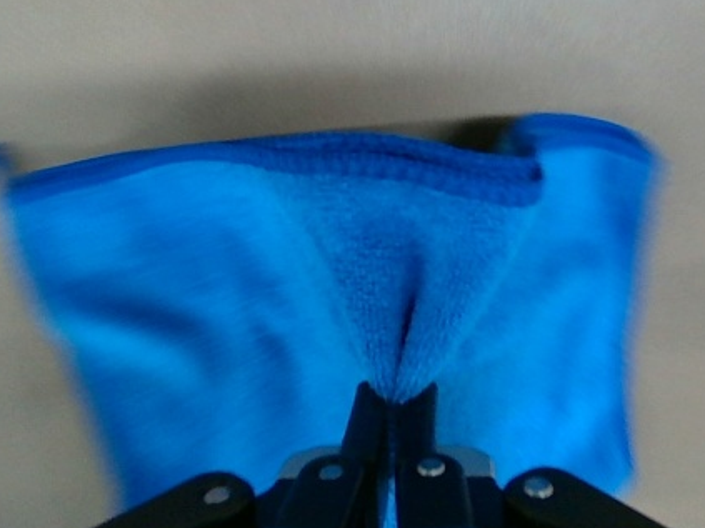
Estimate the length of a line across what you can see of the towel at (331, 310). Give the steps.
Physical span ≈ 18.6 cm
Endpoints: (40, 319), (633, 301)
Apparent span = √((633 − 40)² + (319 − 301)²) = 593 px
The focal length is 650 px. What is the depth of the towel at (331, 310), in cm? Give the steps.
Depth = focal length × physical span / apparent span = 650 × 18.6 / 593 = 20.4 cm
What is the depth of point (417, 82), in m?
0.202
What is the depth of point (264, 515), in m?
0.111
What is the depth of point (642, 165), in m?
0.200
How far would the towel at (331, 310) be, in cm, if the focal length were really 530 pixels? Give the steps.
Depth = focal length × physical span / apparent span = 530 × 18.6 / 593 = 16.6 cm
